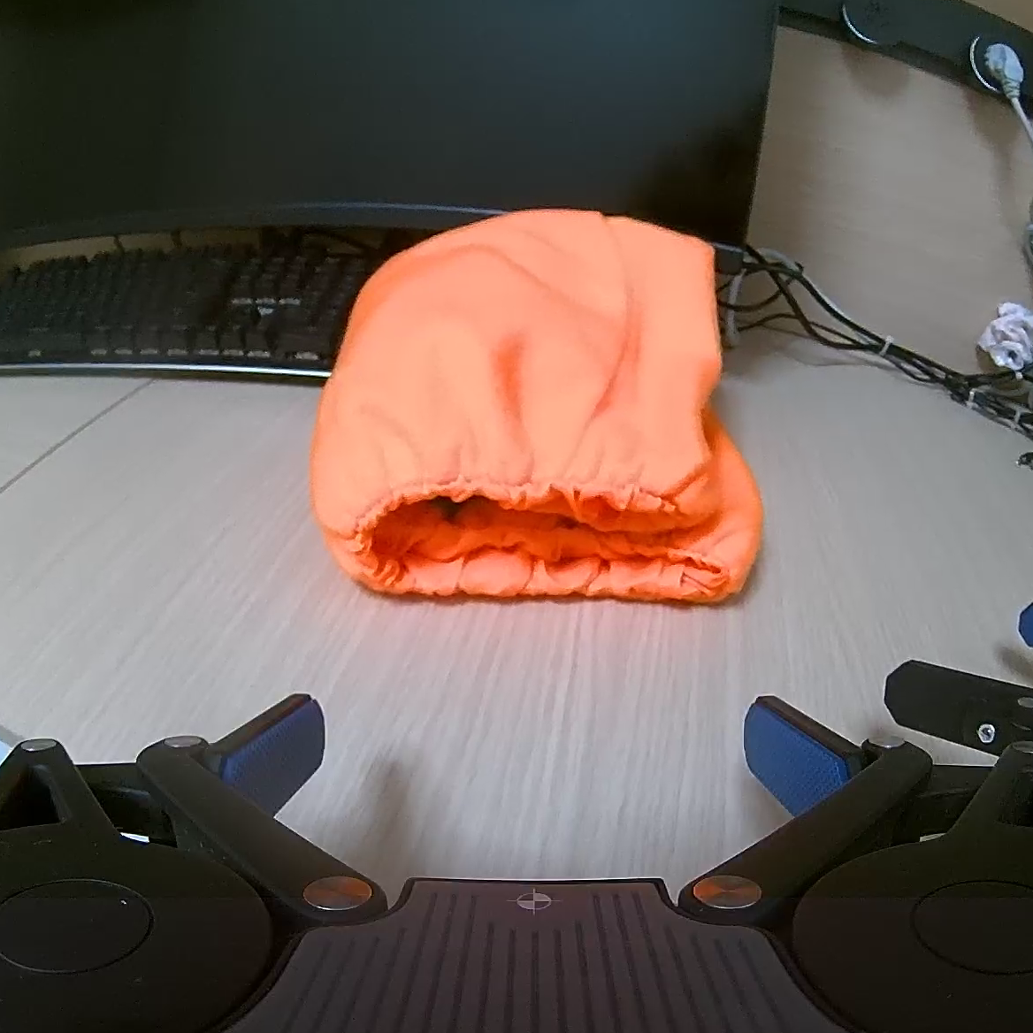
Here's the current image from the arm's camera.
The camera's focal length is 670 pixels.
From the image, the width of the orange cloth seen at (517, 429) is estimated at 14.5 centimeters.
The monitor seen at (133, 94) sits 33.1 centimeters from the camera.
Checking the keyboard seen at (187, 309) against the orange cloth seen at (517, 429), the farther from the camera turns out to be the keyboard.
